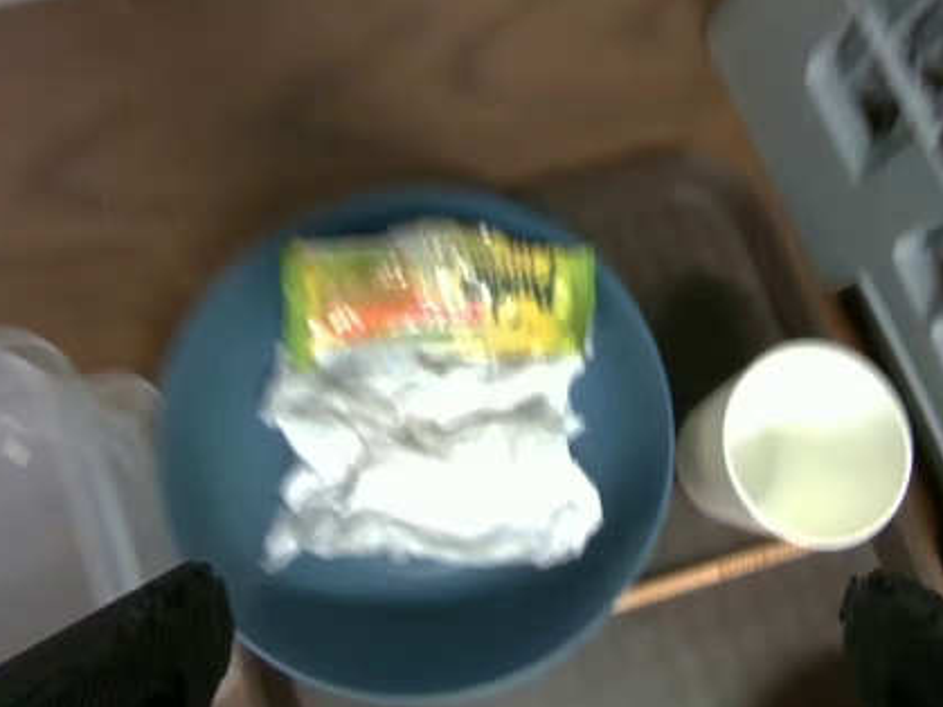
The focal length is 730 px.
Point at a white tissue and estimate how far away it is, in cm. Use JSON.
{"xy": [437, 478], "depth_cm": 31.2}
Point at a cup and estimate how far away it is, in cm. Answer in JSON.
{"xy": [793, 444], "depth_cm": 31.0}
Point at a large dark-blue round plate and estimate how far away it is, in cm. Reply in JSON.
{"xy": [399, 631], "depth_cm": 30.2}
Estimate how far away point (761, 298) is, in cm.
38.5
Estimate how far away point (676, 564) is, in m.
0.345
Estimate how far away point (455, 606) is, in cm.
31.5
